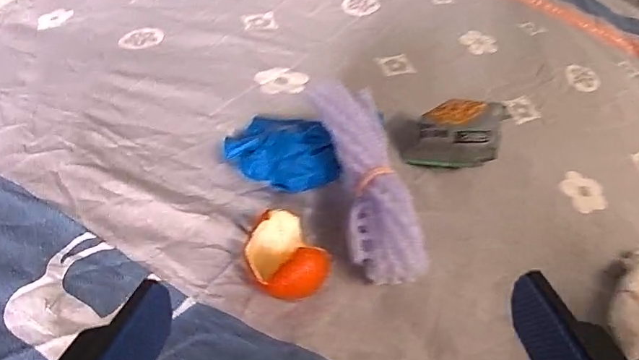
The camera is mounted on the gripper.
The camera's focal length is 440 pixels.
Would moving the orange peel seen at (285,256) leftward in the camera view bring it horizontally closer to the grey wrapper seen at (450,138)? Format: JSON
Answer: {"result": "no"}
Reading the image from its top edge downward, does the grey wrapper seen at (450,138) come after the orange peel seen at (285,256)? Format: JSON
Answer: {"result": "no"}
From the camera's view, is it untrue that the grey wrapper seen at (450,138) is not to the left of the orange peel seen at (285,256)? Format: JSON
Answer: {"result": "no"}
